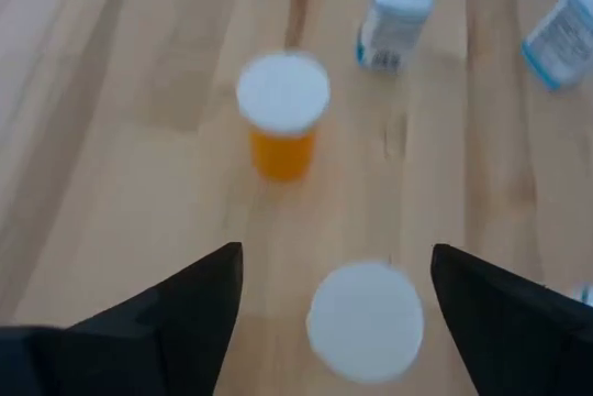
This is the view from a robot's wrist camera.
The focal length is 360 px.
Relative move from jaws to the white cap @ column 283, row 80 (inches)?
0.9 left, then 2.0 up, then 3.3 forward
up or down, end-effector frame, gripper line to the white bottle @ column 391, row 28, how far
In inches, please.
3.2 up
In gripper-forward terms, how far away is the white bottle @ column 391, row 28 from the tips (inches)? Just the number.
6.0
